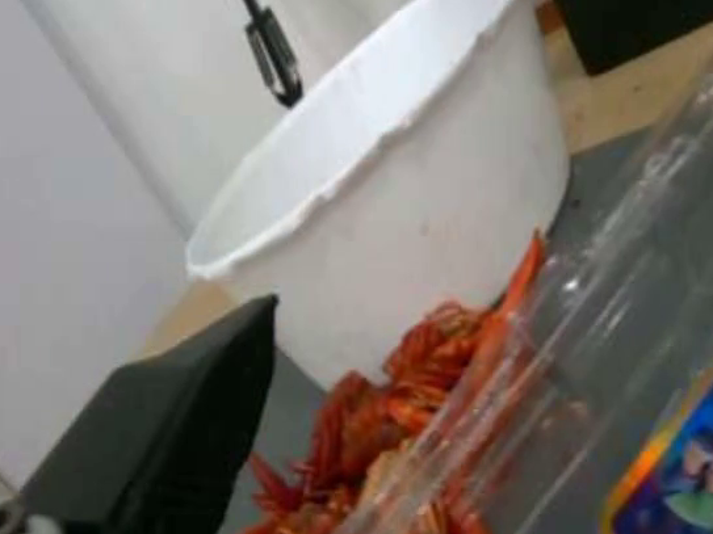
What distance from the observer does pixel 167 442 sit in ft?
0.301

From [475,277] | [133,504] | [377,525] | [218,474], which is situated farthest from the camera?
[475,277]

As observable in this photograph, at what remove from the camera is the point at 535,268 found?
269 millimetres

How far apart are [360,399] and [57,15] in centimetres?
103.3

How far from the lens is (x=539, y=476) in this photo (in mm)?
225

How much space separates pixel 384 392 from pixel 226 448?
17.1cm

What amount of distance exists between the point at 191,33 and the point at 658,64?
734mm

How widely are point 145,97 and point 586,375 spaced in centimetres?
100.9

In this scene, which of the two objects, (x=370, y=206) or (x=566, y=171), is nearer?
(x=370, y=206)

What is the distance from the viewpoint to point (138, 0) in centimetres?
99.2

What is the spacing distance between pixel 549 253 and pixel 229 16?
68.1cm

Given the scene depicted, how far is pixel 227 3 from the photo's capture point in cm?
88.5

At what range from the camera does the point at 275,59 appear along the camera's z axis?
0.639 meters

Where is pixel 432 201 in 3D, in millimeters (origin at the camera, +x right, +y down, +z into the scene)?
(35, -22, 283)

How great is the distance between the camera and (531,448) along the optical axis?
9.29 inches

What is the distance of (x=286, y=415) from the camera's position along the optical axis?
0.402m

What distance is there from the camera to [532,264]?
0.268 metres

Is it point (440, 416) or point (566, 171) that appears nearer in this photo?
point (440, 416)

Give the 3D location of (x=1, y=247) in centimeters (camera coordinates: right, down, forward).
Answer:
(-54.1, -2.1, 110.0)

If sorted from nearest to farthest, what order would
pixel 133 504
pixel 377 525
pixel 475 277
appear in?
pixel 133 504
pixel 377 525
pixel 475 277

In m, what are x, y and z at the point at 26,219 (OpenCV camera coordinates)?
(-0.512, -0.055, 1.115)

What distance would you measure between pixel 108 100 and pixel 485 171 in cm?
102.1

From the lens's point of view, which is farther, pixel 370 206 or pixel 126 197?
pixel 126 197
